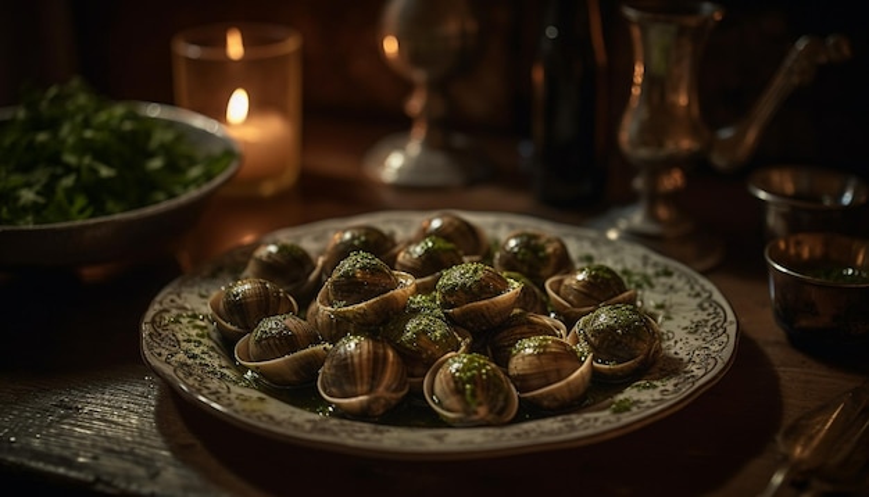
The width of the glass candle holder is 72 mm.
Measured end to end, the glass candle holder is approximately 101 mm.
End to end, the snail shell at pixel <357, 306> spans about 45 mm.
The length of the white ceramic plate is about 241 mm.
